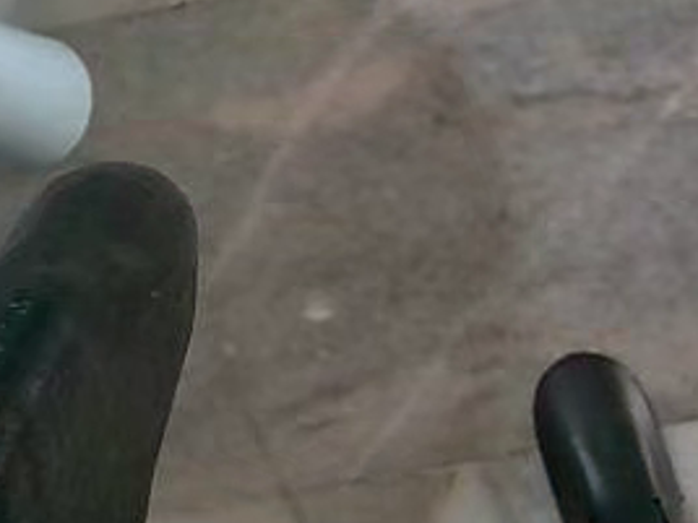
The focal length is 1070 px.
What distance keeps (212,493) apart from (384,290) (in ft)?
0.532

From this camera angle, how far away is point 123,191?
96mm

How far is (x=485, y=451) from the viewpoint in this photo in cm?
64.5

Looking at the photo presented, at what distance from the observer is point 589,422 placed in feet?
1.992

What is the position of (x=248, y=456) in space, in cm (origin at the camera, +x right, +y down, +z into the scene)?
(-5.8, 11.8, 67.2)

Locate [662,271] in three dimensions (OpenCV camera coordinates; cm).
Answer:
(19.0, 0.7, 62.5)

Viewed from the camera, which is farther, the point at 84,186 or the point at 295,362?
the point at 295,362

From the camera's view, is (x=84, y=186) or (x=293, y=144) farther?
(x=293, y=144)

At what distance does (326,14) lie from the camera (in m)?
0.661

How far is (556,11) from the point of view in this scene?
0.636 m

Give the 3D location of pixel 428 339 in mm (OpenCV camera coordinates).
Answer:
(50, 47, 651)

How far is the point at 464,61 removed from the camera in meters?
0.646

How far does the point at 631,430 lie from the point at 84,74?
396mm

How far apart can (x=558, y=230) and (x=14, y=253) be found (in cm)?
57.3

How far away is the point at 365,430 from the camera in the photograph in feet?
2.161

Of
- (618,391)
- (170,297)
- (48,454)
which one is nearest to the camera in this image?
(48,454)

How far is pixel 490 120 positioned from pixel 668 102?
0.358ft

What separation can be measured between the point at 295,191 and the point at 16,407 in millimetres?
599

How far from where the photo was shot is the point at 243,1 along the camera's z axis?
0.671 meters

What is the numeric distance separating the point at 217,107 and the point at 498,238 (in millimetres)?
194

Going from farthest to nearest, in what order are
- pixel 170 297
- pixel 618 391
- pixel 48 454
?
pixel 618 391 → pixel 170 297 → pixel 48 454

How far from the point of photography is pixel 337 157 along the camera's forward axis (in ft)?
2.163

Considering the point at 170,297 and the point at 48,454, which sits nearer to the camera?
the point at 48,454
